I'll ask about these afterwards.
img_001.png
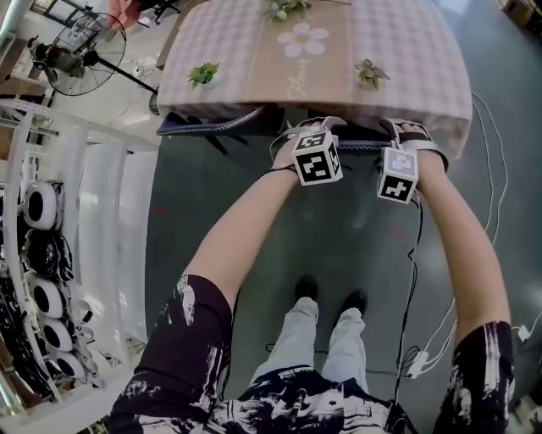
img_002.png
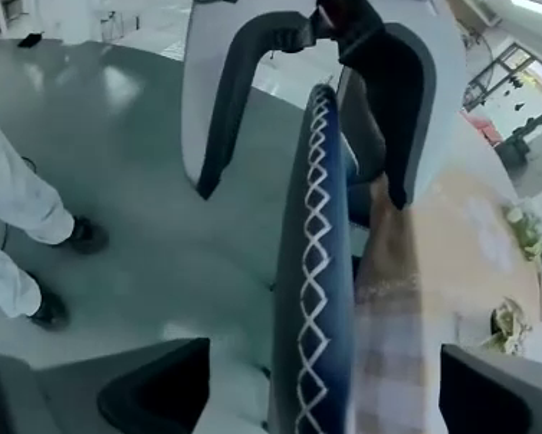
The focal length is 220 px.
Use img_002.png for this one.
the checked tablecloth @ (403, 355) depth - 16 cm.
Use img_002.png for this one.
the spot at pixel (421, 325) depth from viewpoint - 16 cm.
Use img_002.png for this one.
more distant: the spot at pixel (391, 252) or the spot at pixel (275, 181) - The spot at pixel (275, 181).
